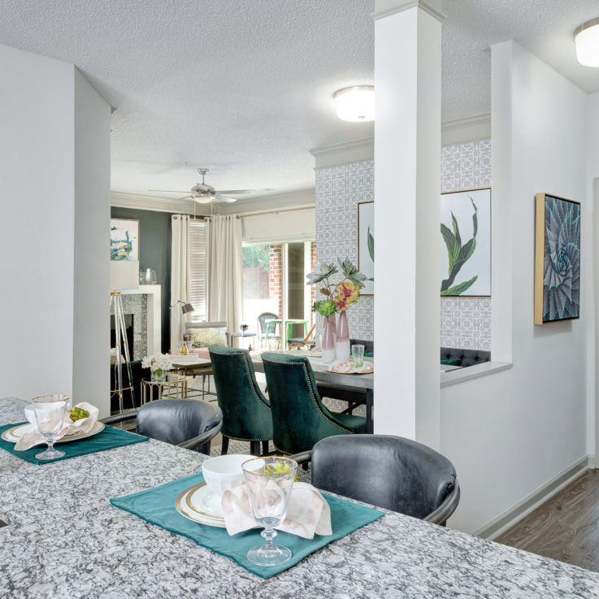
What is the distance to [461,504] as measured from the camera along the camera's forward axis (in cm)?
249

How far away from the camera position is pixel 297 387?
2.94 meters

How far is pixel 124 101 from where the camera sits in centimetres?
387

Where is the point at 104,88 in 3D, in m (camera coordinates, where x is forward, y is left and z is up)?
(3.62, 1.30, 1.41)

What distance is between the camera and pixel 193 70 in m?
3.31

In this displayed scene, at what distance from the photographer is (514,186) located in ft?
9.64

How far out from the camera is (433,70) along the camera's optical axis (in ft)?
7.28

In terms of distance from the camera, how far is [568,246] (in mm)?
3484

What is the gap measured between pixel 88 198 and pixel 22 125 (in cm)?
57

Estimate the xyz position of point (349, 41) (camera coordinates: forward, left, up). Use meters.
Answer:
(2.92, -0.27, 1.39)

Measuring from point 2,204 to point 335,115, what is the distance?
2.46 m

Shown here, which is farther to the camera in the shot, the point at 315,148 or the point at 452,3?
the point at 315,148

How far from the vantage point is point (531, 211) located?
3.12m

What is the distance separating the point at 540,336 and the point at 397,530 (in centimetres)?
266

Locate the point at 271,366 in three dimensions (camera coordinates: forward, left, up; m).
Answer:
(3.03, 0.15, -0.37)

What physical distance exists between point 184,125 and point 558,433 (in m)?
3.61

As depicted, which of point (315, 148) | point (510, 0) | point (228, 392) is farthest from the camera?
point (315, 148)

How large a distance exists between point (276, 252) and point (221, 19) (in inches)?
225

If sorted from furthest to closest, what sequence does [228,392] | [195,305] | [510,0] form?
[195,305]
[228,392]
[510,0]

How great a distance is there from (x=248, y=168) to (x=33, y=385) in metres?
3.77

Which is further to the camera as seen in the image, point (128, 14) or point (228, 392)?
point (228, 392)

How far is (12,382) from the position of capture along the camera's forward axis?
2990 mm

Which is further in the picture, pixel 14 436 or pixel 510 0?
pixel 510 0
